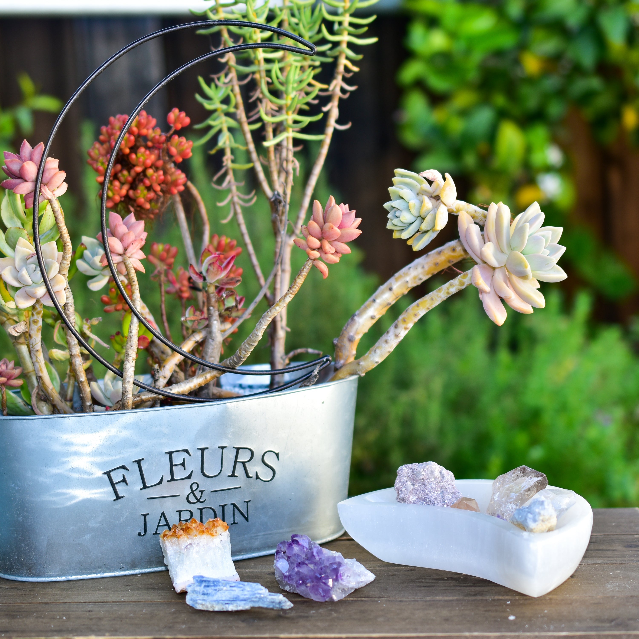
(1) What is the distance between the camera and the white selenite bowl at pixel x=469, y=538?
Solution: It's roughly 528 millimetres from the lens.
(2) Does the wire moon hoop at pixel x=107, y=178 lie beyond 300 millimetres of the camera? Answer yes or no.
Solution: yes
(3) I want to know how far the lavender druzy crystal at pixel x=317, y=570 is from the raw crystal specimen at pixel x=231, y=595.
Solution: ~48 millimetres
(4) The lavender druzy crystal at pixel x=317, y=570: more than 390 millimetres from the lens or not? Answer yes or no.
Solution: yes
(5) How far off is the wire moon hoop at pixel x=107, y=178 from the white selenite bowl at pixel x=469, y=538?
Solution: Looks like 282 millimetres.
